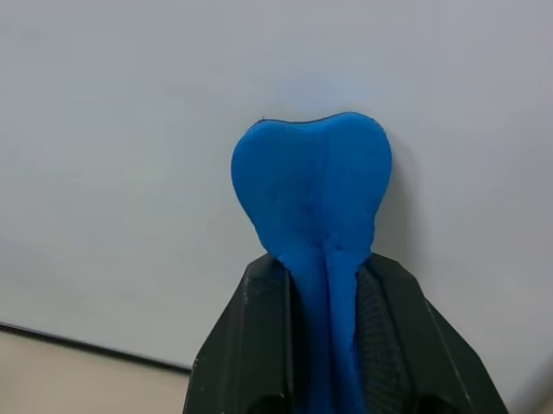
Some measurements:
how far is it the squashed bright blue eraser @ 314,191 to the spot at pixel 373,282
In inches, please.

I get 0.9 in.

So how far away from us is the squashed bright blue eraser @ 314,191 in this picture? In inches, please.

Depth: 3.4 in.

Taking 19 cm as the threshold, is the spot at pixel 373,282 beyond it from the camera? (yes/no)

no

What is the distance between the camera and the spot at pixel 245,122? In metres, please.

It's 0.100 m away.

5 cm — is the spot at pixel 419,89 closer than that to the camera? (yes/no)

no

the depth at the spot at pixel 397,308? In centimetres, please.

Its depth is about 7.1 cm.

